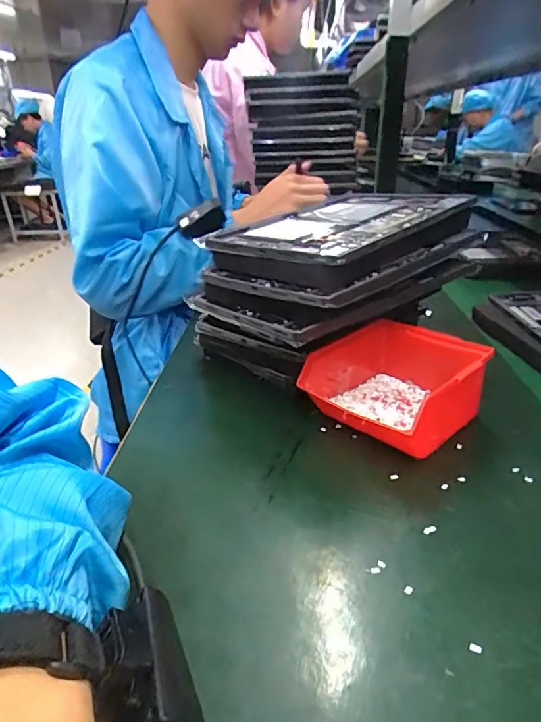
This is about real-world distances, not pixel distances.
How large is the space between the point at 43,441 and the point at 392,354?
339 millimetres

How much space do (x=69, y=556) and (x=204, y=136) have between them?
2.603 feet

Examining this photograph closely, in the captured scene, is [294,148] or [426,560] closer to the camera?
[426,560]

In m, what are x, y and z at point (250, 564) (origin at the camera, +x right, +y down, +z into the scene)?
(-0.013, 0.132, 0.315)

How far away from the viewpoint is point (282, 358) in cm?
47.3

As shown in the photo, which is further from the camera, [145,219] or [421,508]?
[145,219]

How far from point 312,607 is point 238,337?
0.285 m

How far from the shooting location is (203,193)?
2.747 ft

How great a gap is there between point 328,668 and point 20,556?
0.538 feet

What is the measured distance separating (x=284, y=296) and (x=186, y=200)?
479 millimetres

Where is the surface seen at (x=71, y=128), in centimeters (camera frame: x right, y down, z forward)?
(-27.3, -31.9, 67.0)

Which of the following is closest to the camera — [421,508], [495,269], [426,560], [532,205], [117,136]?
[426,560]

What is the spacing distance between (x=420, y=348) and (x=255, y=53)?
1.256 metres

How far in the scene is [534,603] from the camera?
288 mm

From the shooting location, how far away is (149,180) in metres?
0.711

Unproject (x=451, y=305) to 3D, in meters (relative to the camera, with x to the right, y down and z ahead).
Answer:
(0.252, -0.077, 0.680)

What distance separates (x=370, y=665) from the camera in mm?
255

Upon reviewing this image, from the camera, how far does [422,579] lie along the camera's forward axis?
29.8 cm

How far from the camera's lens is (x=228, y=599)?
0.956ft

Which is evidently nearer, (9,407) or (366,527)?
(9,407)

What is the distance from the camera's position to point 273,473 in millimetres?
399

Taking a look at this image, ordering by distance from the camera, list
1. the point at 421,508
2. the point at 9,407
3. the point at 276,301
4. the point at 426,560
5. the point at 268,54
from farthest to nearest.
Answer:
the point at 268,54 → the point at 276,301 → the point at 421,508 → the point at 426,560 → the point at 9,407

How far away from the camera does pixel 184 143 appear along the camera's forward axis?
0.785 meters
